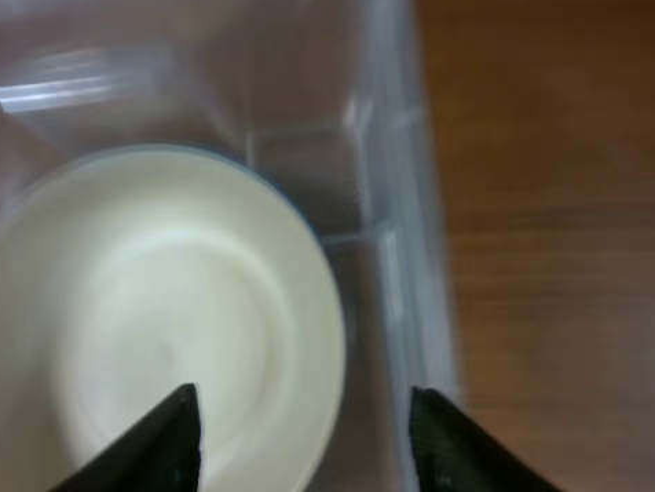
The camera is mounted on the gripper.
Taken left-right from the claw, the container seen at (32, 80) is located 19.9 cm left.
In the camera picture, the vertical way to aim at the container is up.
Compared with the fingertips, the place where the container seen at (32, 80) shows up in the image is higher.
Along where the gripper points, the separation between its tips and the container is 25.3 cm.
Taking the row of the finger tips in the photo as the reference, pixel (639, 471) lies below it.
